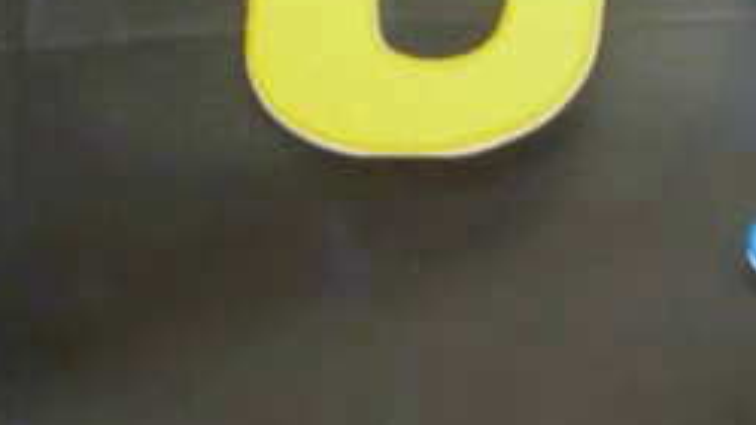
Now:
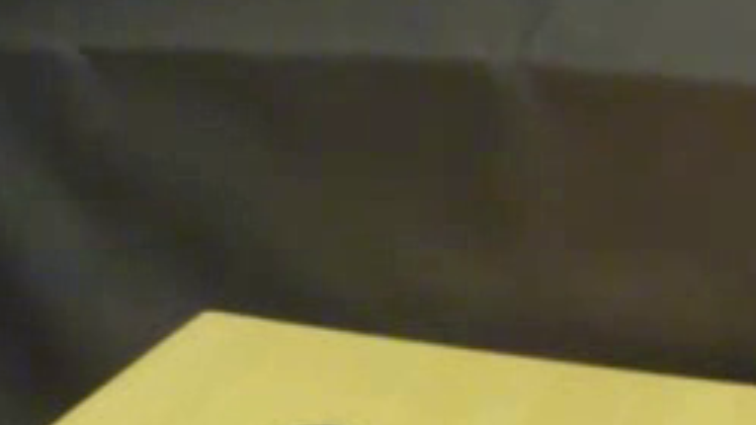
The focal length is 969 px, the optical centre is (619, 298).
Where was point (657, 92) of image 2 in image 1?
out of view
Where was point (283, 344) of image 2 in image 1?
out of view
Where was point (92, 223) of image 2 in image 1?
out of view
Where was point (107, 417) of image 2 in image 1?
out of view
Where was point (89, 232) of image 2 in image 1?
out of view
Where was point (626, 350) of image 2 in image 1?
out of view
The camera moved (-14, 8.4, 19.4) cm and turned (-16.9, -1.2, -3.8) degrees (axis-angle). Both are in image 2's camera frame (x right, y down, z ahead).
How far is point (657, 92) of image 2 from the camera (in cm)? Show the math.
In image 1: out of view, so can't triangulate
Estimated depth ≈ 56.5 cm
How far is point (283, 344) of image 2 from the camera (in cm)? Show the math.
In image 1: out of view, so can't triangulate
Estimated depth ≈ 56.6 cm
